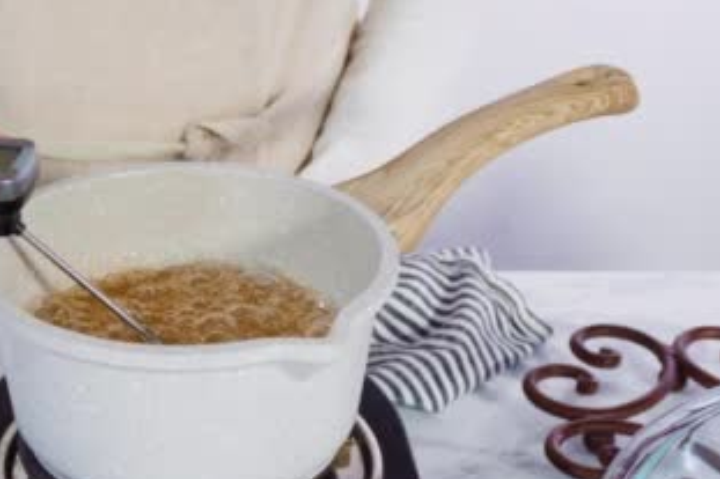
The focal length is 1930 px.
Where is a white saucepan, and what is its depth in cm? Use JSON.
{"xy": [255, 382], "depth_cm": 68.3}
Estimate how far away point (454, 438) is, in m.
0.87
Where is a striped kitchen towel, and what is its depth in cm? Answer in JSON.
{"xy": [450, 329], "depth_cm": 91.3}
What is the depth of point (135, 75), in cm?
101.8
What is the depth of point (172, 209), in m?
0.80
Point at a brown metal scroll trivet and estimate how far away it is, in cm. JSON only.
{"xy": [674, 380], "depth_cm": 89.0}
